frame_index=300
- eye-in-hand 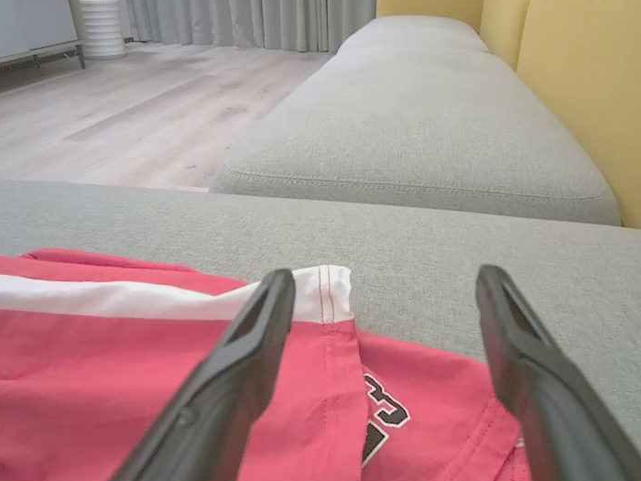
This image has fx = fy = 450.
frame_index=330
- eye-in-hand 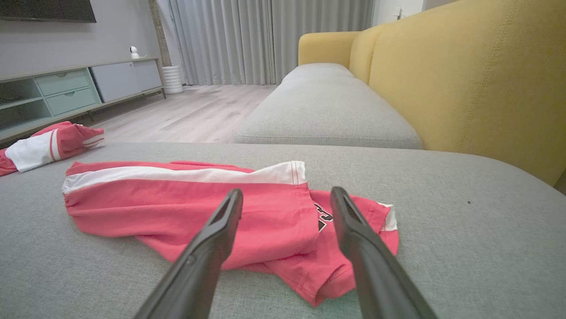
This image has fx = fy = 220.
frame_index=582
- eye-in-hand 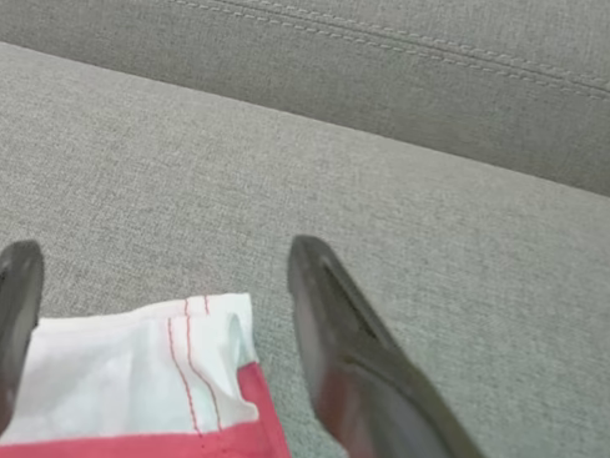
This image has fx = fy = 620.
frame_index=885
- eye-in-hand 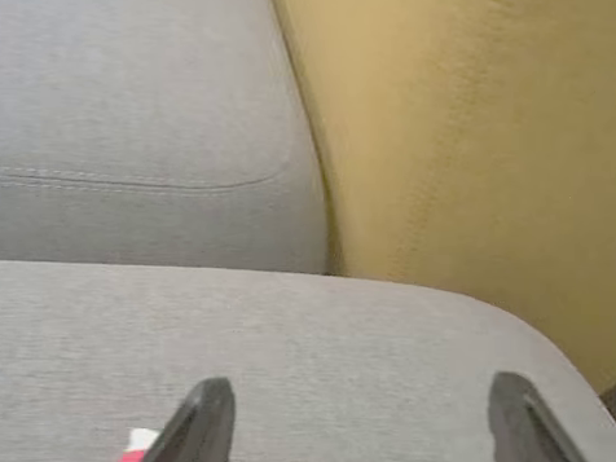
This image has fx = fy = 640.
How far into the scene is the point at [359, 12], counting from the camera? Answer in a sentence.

The range from the camera to the point at [359, 12] is 0.505 meters.

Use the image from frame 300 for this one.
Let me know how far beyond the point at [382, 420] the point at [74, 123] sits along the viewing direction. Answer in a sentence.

The extra depth of the point at [74, 123] over the point at [382, 420] is 1.742 meters.

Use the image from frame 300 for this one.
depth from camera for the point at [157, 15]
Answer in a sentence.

The picture puts the point at [157, 15] at a depth of 3.772 meters.

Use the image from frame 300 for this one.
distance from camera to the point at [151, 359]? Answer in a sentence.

The camera depth at the point at [151, 359] is 0.214 meters.

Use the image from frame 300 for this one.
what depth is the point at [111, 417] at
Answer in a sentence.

The depth of the point at [111, 417] is 0.179 meters.

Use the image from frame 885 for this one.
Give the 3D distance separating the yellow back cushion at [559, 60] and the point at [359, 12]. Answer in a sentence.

The 3D distance between the yellow back cushion at [559, 60] and the point at [359, 12] comes to 0.193 meters.

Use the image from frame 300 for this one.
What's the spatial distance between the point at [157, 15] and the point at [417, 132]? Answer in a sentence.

The point at [157, 15] and the point at [417, 132] are 3.813 meters apart.

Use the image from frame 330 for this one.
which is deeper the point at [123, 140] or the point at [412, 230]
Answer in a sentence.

From the camera's viewpoint, the farther of the point at [123, 140] and the point at [412, 230] is the point at [123, 140].

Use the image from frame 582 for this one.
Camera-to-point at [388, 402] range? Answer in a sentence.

The point at [388, 402] lies at roughly 0.080 meters from the camera.

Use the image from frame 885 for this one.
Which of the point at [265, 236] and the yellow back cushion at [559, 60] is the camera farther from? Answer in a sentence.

Of the point at [265, 236] and the yellow back cushion at [559, 60], the camera is farther from the point at [265, 236].

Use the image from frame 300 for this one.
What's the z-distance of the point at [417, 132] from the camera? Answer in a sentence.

The range from the camera to the point at [417, 132] is 0.639 meters.

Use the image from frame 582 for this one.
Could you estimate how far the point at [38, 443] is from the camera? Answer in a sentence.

The estimated depth of the point at [38, 443] from the camera is 0.129 meters.

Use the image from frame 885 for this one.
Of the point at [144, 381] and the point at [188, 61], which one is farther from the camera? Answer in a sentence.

Of the point at [188, 61] and the point at [144, 381], the one sitting further away is the point at [188, 61].

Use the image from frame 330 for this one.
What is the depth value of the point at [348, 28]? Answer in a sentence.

In camera coordinates, the point at [348, 28] has a depth of 3.104 meters.

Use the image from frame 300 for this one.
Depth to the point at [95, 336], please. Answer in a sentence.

Along the camera's viewing axis, the point at [95, 336] is 0.218 meters out.

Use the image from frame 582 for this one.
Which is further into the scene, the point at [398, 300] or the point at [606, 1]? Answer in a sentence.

Between the point at [398, 300] and the point at [606, 1], the greater distance from the camera belongs to the point at [606, 1].

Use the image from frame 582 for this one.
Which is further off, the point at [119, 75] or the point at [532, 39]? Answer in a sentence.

Between the point at [532, 39] and the point at [119, 75], the one that lies farther from the camera is the point at [532, 39].

